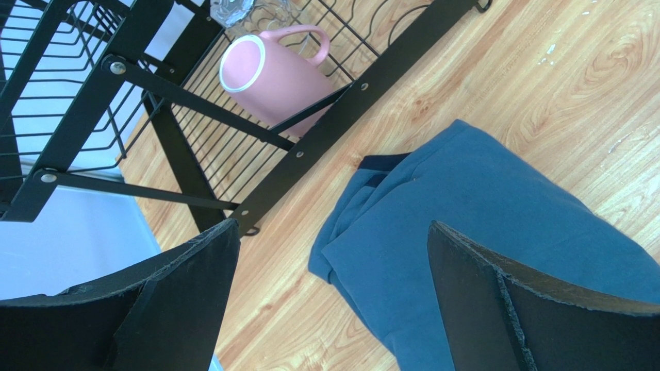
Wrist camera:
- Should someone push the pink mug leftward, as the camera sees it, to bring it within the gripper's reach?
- no
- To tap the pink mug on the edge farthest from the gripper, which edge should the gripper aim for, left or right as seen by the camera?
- left
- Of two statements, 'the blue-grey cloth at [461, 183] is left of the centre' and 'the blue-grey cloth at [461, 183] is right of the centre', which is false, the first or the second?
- the first
